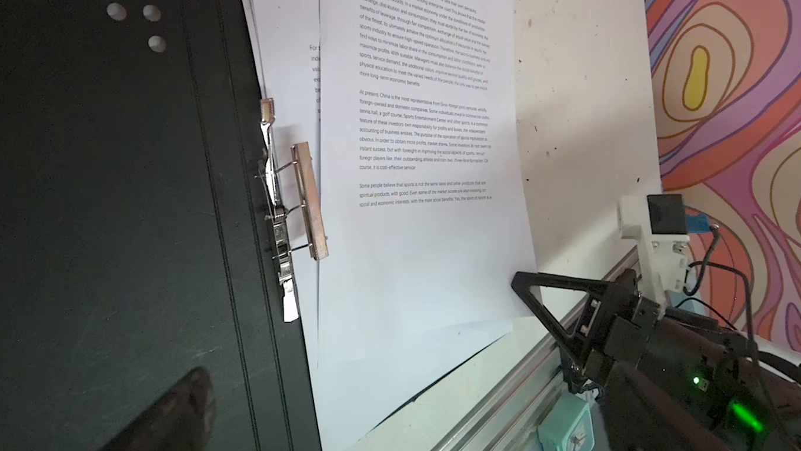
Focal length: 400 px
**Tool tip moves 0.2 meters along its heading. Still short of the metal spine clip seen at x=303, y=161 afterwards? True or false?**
False.

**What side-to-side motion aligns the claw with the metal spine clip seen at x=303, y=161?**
0.06 meters left.

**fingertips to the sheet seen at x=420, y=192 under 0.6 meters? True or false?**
True.

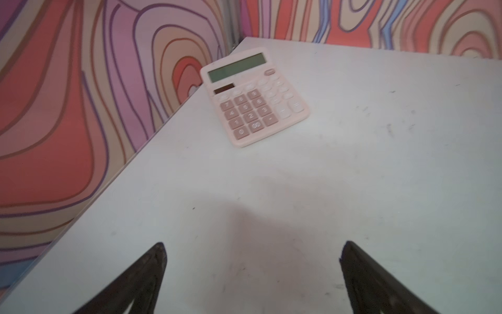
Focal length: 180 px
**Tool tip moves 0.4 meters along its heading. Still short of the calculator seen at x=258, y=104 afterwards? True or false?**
False.

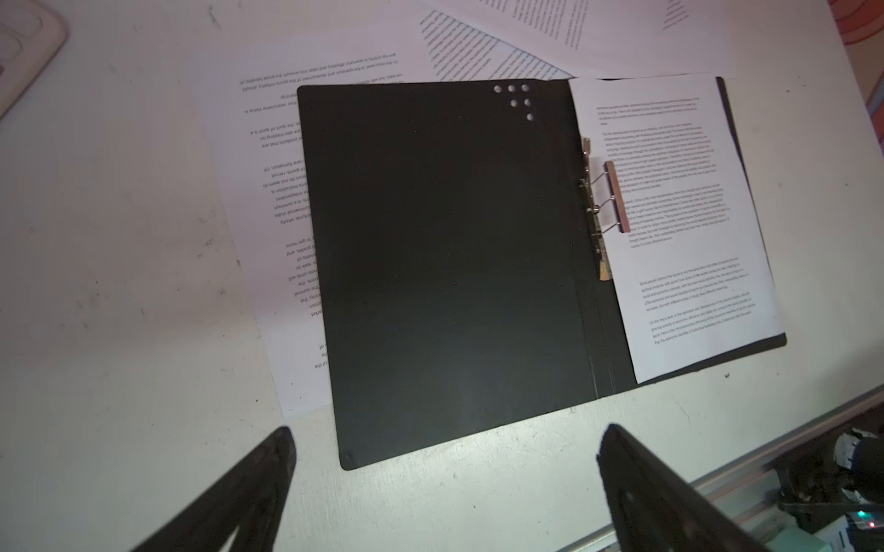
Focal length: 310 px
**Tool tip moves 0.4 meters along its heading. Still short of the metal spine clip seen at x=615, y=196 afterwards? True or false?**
False.

